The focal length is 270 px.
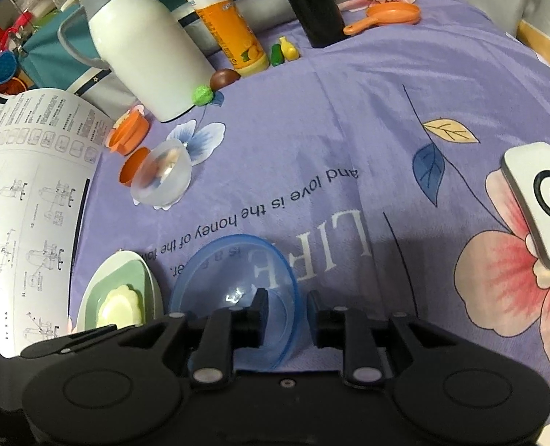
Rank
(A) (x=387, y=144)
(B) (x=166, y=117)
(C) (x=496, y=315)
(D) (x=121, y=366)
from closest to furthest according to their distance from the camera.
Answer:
(D) (x=121, y=366) < (C) (x=496, y=315) < (A) (x=387, y=144) < (B) (x=166, y=117)

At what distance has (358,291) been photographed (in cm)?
17.1

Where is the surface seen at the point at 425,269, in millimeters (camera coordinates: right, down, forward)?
(100, 31, 158)

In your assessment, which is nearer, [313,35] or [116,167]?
[313,35]

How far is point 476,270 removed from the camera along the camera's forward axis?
0.140m

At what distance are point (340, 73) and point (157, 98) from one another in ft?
0.989

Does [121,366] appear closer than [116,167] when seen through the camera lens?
Yes

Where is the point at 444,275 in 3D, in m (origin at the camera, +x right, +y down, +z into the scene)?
(0.111, 0.034, 0.150)

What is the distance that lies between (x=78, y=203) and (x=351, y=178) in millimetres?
543

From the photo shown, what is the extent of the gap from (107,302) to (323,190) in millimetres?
276

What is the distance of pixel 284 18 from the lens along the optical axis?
397 millimetres

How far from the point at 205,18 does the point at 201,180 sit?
23.6cm

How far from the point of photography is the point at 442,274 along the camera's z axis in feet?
0.496

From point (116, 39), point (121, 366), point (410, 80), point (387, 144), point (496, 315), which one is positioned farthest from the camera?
point (116, 39)

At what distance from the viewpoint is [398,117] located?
0.736ft

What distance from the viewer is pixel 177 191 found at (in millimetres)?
308

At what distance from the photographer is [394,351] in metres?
0.072

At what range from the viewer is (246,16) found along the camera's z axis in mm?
383

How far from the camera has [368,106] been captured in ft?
0.811

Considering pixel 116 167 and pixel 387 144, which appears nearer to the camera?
pixel 387 144

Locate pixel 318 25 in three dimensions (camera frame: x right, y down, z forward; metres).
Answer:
(0.059, -0.289, 0.313)

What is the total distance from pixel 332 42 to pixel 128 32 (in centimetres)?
31.0

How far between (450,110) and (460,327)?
0.634 feet
